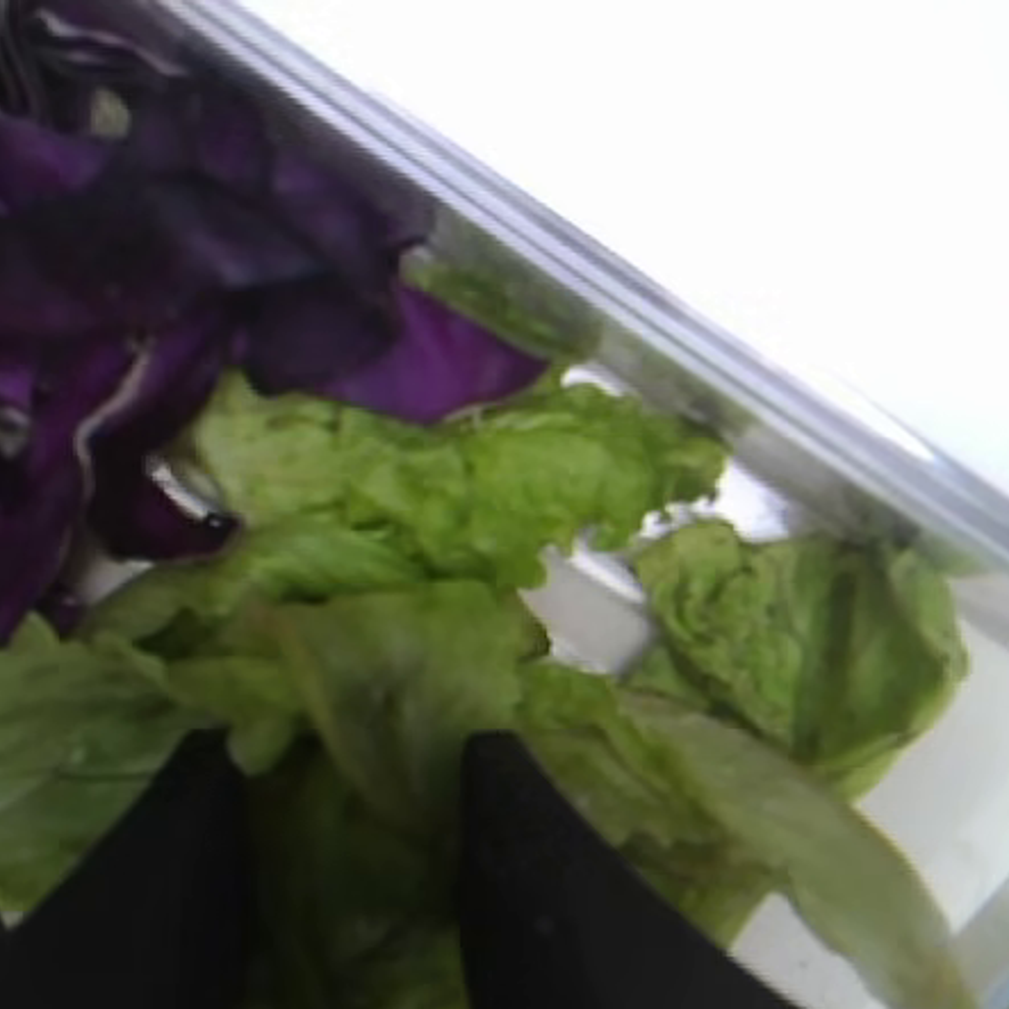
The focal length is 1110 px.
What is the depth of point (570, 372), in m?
0.134
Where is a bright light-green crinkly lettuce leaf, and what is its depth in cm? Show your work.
Pixel: (470, 495)
Edge pixels: (214, 481), (711, 488)
Size in the image = sqrt((711 - 214)^2 + (488 - 481)^2) = 497 px
Physical size ≈ 5.8 cm
Depth = focal length * physical size / size in the image = 1110 * 5.8 / 497 = 13.0 cm
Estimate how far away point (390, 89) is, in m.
0.134
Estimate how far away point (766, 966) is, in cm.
15.2
